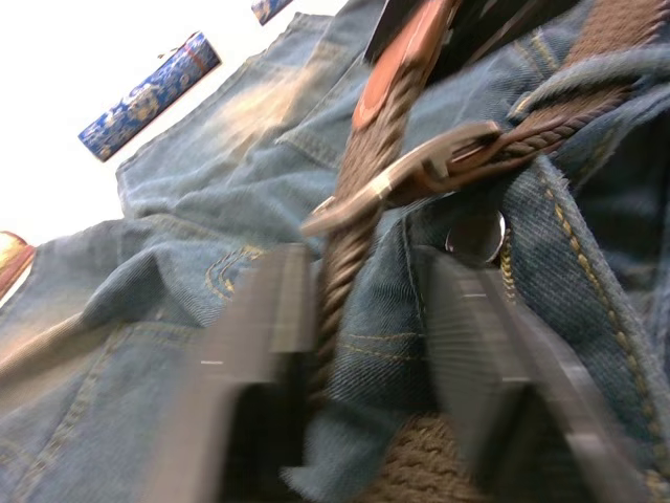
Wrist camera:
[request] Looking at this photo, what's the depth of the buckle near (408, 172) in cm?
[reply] 8.1cm
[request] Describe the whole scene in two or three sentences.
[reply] A pair of faded blue jeans lies on a white surface, with a brown braided belt and its metal buckle at the waist. Blurry dark gripper fingers reach in from the bottom of the view. Near the top, a blue patterned object sits on the white surface beyond the jeans, with part of another blue item at the edge.
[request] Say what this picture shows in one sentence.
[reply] A close-up of blue jeans with a brown braided belt threaded through them, lying on a white surface with the gripper's blurry fingers in front.
